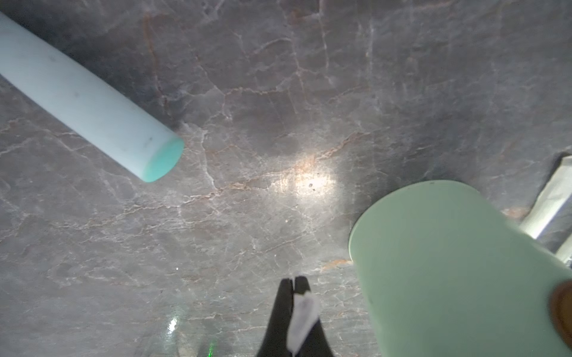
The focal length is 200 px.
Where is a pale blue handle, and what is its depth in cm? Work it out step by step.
Pixel: (87, 102)
Edge pixels: (62, 123), (96, 76)
Size in pixels = sqrt((96 - 62)**2 + (123 - 76)**2) = 58 px
True size ~ 2.4 cm
Distance from the camera = focal length * true size / size in pixels = 200 * 2.4 / 58 = 8.3 cm
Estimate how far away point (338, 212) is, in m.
0.15
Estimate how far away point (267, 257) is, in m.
0.18
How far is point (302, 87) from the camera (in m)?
0.11
